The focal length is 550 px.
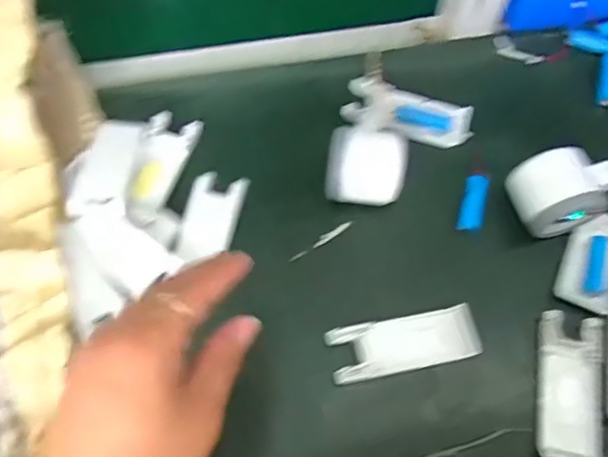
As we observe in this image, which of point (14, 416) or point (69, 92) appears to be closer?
point (14, 416)

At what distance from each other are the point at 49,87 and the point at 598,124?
0.51 m

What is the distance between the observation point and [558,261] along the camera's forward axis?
44.2cm

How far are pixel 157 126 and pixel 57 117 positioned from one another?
0.293 feet

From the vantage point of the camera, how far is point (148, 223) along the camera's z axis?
1.415 feet

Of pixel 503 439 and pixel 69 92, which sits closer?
pixel 503 439

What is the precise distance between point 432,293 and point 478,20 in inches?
10.14

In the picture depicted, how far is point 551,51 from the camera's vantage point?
20.57 inches

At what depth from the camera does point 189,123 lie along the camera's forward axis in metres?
0.48

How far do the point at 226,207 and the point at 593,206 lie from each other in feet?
0.95

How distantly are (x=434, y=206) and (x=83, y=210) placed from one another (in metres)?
0.28

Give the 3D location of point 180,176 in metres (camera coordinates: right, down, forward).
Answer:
(-0.104, -0.044, 0.461)

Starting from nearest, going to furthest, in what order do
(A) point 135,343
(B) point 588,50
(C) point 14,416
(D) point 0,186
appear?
(A) point 135,343 < (C) point 14,416 < (D) point 0,186 < (B) point 588,50

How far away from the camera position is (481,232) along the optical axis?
44.5cm

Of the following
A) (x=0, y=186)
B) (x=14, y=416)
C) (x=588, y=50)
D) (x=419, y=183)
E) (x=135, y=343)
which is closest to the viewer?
(x=135, y=343)

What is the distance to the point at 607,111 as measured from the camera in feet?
1.67

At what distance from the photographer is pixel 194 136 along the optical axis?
47.8 cm

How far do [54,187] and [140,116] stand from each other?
4.09 inches

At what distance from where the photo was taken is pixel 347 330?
413mm

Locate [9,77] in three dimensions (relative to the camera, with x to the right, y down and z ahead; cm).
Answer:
(-21.8, -11.2, 40.4)

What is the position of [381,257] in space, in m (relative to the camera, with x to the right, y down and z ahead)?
(0.063, 0.024, 0.445)

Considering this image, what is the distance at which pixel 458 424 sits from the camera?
1.296 ft

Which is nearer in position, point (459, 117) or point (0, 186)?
point (0, 186)
